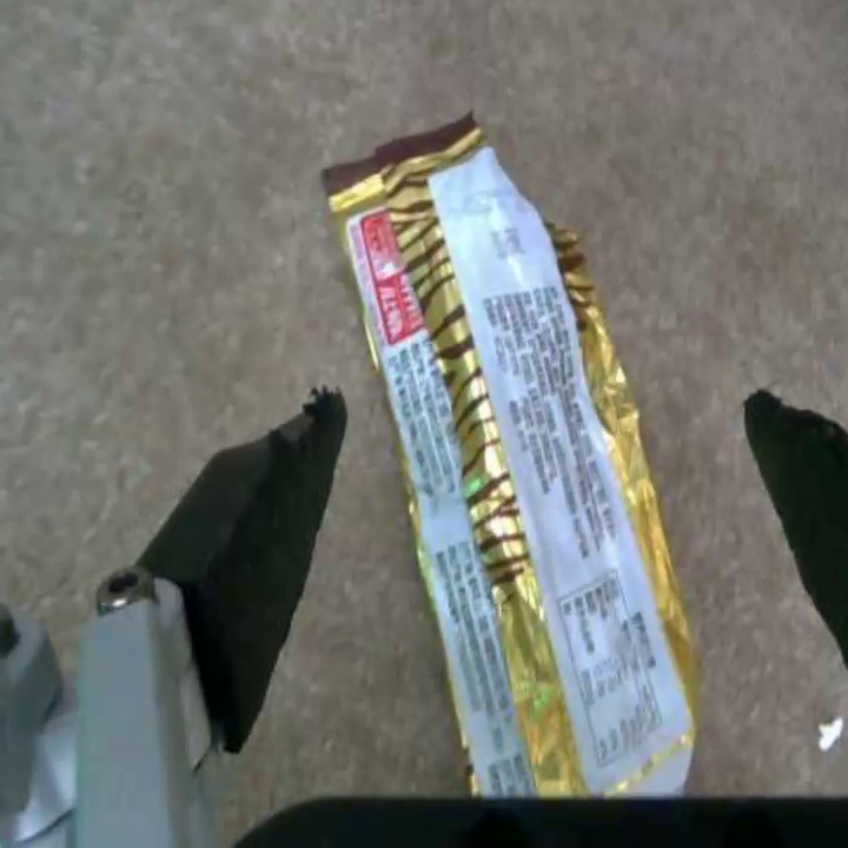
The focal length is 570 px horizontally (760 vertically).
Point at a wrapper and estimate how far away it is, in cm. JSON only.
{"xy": [544, 561], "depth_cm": 15.1}
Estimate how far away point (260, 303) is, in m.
0.160
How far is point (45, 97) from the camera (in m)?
0.155
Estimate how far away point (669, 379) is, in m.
0.193
